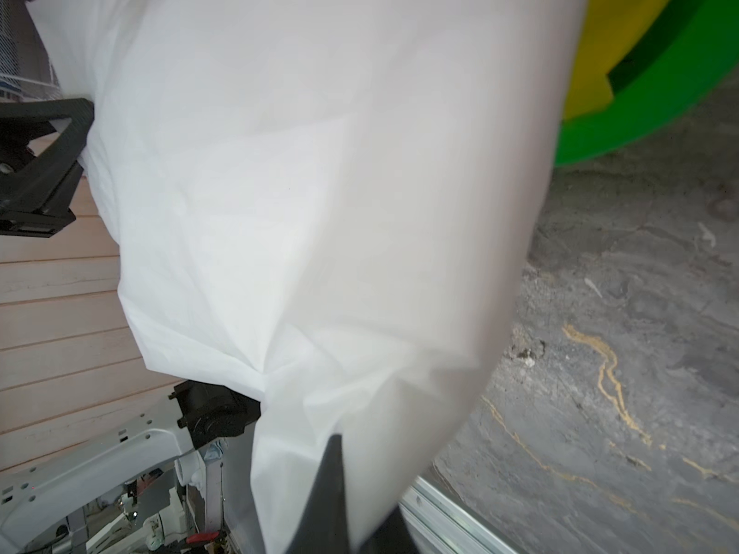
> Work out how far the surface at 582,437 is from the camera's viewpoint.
8.6 inches.
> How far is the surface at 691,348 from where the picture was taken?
6.9 inches.
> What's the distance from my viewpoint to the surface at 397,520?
2.5 inches.
